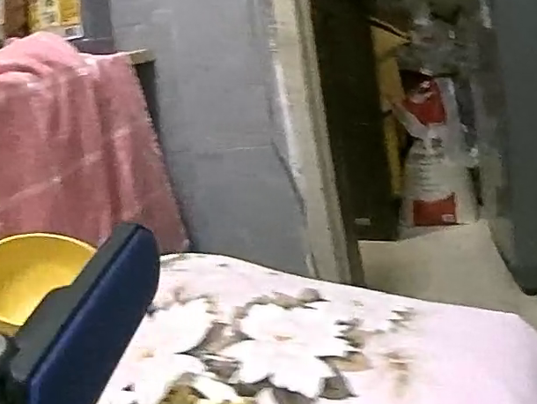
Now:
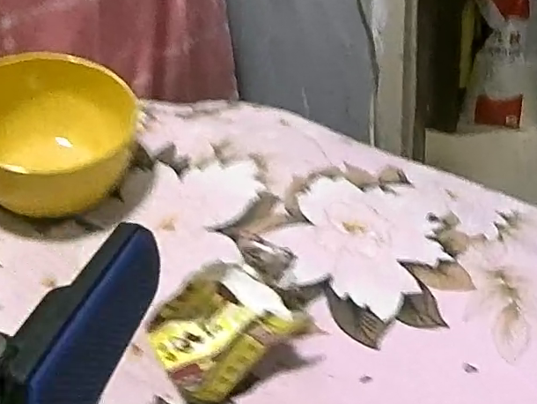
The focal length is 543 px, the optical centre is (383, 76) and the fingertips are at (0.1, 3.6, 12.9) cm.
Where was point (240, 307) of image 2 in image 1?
[208, 400]
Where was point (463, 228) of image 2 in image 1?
[364, 326]
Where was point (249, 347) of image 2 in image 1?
out of view
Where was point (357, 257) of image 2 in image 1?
[287, 357]
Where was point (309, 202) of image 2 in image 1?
[248, 324]
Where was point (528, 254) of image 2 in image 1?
[416, 337]
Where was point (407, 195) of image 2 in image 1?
[321, 308]
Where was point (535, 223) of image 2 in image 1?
[424, 314]
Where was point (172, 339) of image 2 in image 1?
out of view
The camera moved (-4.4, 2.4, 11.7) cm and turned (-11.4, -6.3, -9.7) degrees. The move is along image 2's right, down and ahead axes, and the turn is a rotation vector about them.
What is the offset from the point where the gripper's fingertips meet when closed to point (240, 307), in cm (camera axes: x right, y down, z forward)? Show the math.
Match in image 1: (208, 400)
Lens distortion: too large to triangulate
Estimated depth ≈ 23.0 cm
Right of the camera ≈ -6.7 cm
Down from the camera ≈ 10.7 cm
From the fingertips = (right, down, depth) - fingertips = (-6.7, 10.7, 23.0) - (0.1, 3.6, 12.9) = (-6.8, 7.1, 10.1) cm
Between the fingers? no
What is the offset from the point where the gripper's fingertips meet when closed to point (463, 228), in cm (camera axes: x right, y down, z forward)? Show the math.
Match in image 1: (364, 326)
Lens distortion: too large to triangulate
Estimated depth ≈ 32.0 cm
Right of the camera ≈ 4.9 cm
Down from the camera ≈ 9.2 cm
From the fingertips = (right, down, depth) - fingertips = (4.9, 9.2, 32.0) - (0.1, 3.6, 12.9) = (4.8, 5.6, 19.1) cm
Between the fingers? no
